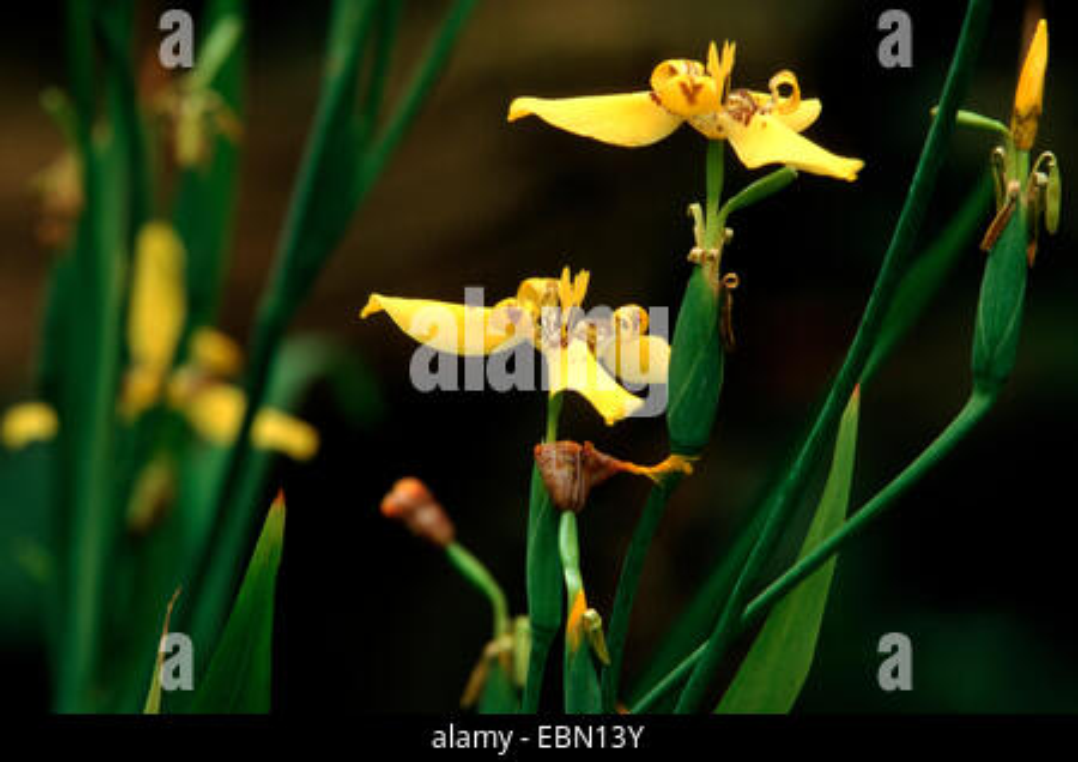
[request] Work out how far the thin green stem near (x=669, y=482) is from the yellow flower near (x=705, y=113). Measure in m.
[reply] 0.065 m
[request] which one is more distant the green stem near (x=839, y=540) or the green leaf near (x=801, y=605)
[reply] the green leaf
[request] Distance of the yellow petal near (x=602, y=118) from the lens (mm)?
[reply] 378 mm
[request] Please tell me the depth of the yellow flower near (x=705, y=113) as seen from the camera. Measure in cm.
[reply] 38.2 cm
